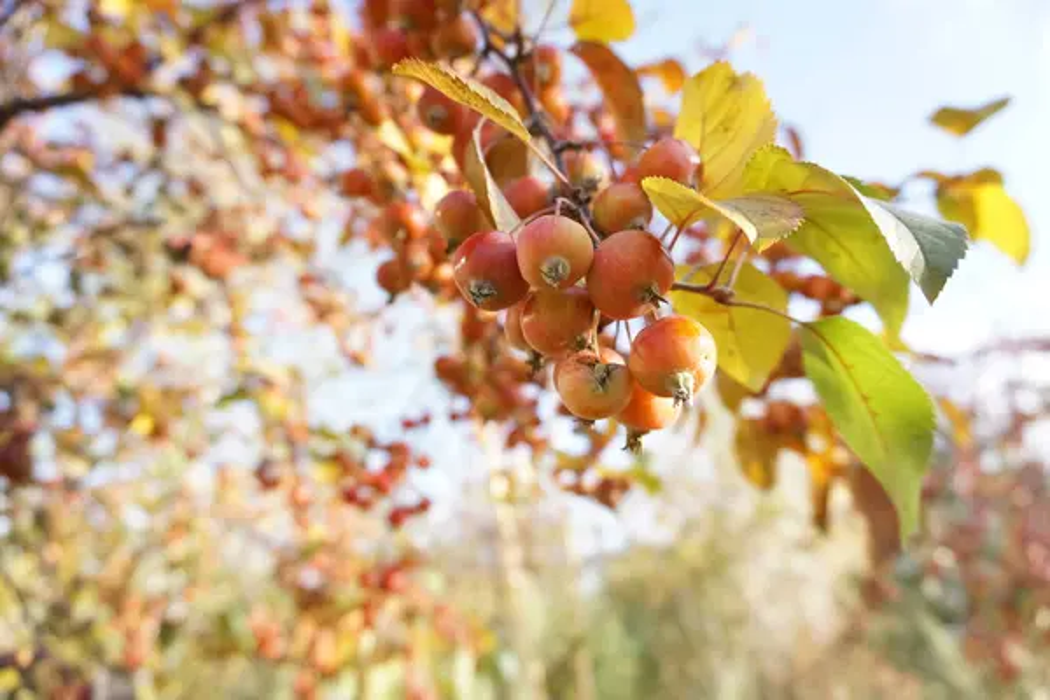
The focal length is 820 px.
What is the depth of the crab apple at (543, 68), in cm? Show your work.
Endpoints: (541, 44), (541, 91)
Real span ≈ 2.0 cm
Apparent span = 91 - 44 = 47 px
Distance = focal length × real span / apparent span = 820 × 2.0 / 47 = 34.9 cm
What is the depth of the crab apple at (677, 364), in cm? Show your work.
Endpoints: (628, 359), (717, 359)
Real span ≈ 2.1 cm
Apparent span = 717 - 628 = 89 px
Distance = focal length × real span / apparent span = 820 × 2.1 / 89 = 19.3 cm
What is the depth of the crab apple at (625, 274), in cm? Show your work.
Endpoints: (629, 229), (629, 319)
Real span ≈ 2.1 cm
Apparent span = 319 - 229 = 90 px
Distance = focal length × real span / apparent span = 820 × 2.1 / 90 = 19.1 cm
